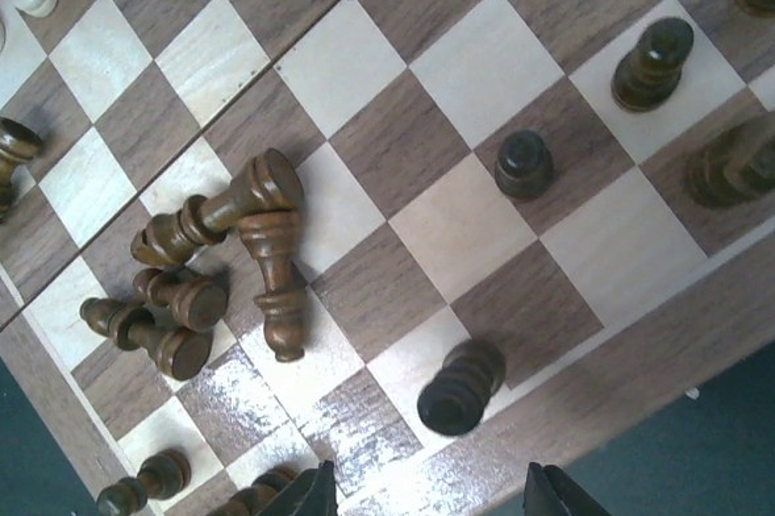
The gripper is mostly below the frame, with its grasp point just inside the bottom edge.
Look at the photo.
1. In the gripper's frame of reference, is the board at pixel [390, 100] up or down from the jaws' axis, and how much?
62 mm up
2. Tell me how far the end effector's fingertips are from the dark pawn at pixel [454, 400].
18 mm
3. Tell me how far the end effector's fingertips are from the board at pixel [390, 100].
106 mm
